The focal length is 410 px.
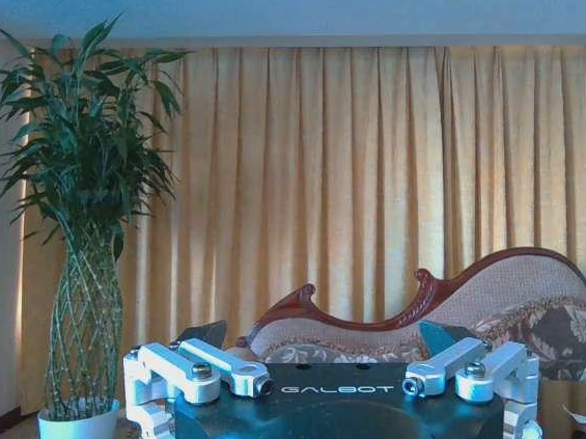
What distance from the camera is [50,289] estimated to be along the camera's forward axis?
100.46 inches

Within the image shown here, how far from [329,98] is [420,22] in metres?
0.668

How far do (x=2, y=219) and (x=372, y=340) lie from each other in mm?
2239

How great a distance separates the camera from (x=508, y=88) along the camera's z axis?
2.576m

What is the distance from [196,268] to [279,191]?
0.704m

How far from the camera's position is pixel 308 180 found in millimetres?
2555

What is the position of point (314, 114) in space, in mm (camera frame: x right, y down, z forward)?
(138, -658, 2590)

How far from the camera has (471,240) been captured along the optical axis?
249.3 centimetres

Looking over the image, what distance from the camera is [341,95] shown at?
2.591 meters

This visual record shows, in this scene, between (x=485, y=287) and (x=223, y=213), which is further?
(x=223, y=213)

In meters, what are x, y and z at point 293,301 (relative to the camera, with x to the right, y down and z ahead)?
(0.001, 0.396, 1.962)

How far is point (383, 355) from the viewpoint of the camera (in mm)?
1707

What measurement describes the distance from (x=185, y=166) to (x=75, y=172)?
34.07 inches

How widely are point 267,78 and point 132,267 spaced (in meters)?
1.463

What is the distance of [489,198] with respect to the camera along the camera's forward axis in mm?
2529

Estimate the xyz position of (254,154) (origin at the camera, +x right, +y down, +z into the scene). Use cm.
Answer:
(-24.0, -41.0, 259.0)

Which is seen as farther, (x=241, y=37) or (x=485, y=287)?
(x=241, y=37)

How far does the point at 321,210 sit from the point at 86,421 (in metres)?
1.619

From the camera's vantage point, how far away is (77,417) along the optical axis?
5.872 feet

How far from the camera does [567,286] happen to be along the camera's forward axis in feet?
6.053

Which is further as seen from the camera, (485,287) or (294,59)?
(294,59)
